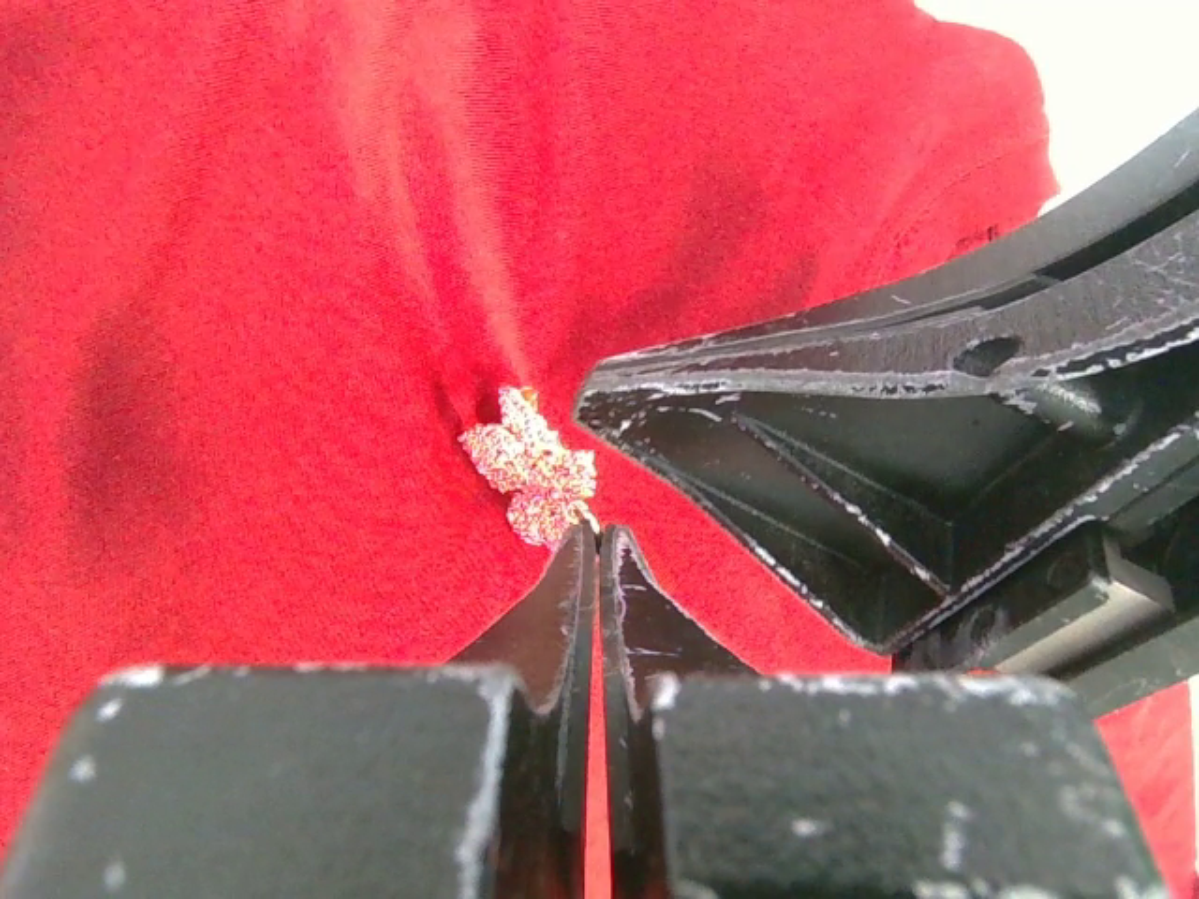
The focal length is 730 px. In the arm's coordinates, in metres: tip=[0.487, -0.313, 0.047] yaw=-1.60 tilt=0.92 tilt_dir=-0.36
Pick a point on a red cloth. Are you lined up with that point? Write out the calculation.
Red cloth: at (302, 223)
Spot straight below the gripper: (551, 525)
Error right in the image ≈ -0.054 m
Error up in the image ≈ 0.065 m
Image right, in the arm's axes = (cos(yaw), sin(yaw)) = (cos(-1.60), sin(-1.60)) = (-0.029, -1.000)
Image up, in the arm's axes = (-sin(yaw), cos(yaw)) = (1.000, -0.029)
Move = error right × image right + error up × image up = -0.054 × (-0.029, -1.000) + 0.065 × (1.000, -0.029) = (0.067, 0.052) m
New position = tip + move = (0.487, -0.313) + (0.067, 0.052) = (0.554, -0.261) m
Length of the move = √(0.067² + 0.052²) = 0.085 m
Lined up (within 0.02 m)? 0.085 ≥ 0.02, so no
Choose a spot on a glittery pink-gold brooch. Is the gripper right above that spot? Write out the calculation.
Glittery pink-gold brooch: at (521, 457)
Spot straight below the gripper: (551, 525)
Error right in the image ≈ -0.008 m
Error up in the image ≈ 0.017 m
Image right, in the arm's axes = (cos(yaw), sin(yaw)) = (cos(-1.60), sin(-1.60)) = (-0.029, -1.000)
Image up, in the arm's axes = (-sin(yaw), cos(yaw)) = (1.000, -0.029)
Move = error right × image right + error up × image up = -0.008 × (-0.029, -1.000) + 0.017 × (1.000, -0.029) = (0.017, 0.008) m
New position = tip + move = (0.487, -0.313) + (0.017, 0.008) = (0.504, -0.305) m
Length of the move = √(0.017² + 0.008²) = 0.019 m
Lined up (within 0.02 m)? 0.019 < 0.02, so yes
